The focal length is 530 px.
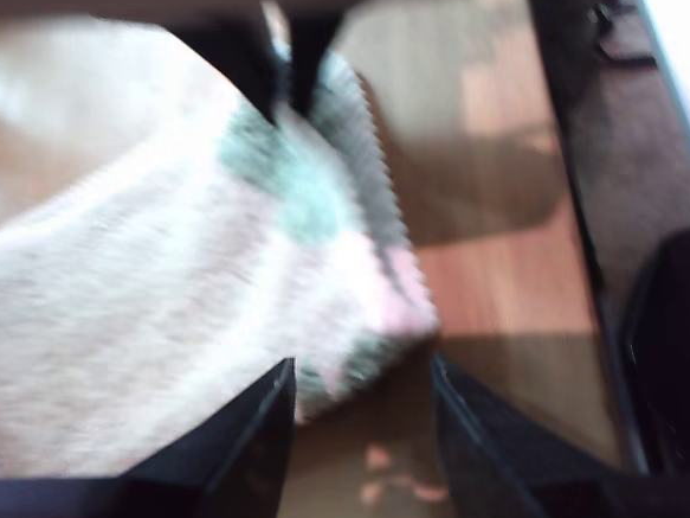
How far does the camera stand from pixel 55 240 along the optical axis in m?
0.261

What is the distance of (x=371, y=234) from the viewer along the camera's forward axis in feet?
0.555

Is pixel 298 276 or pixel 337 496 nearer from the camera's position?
pixel 337 496

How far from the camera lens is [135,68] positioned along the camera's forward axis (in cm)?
29.3

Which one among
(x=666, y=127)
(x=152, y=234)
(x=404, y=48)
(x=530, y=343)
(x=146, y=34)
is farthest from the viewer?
(x=666, y=127)

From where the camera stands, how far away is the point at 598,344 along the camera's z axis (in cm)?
13.0

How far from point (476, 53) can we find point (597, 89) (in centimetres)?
85.1

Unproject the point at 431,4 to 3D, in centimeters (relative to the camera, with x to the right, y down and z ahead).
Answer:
(3.2, -9.4, 19.9)

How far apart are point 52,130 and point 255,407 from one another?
279 millimetres

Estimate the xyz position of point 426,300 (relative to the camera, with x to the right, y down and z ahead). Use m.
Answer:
(0.024, 0.012, 0.155)

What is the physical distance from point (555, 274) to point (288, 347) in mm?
80

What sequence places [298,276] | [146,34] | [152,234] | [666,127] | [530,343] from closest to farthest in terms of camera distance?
[530,343] < [298,276] < [152,234] < [146,34] < [666,127]

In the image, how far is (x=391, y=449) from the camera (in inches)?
5.69

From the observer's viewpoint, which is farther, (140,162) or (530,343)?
(140,162)

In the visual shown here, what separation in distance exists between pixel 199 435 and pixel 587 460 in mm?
63

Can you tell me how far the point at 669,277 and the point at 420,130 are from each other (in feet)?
2.089

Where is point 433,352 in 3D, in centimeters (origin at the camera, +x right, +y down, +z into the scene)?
(2.5, 2.6, 14.9)

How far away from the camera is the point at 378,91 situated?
0.196 metres

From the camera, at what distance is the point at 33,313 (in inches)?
9.79

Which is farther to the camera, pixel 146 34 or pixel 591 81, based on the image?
pixel 591 81

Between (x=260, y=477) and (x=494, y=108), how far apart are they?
12.8cm

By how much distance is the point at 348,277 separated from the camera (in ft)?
0.540

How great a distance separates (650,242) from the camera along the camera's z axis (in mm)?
788
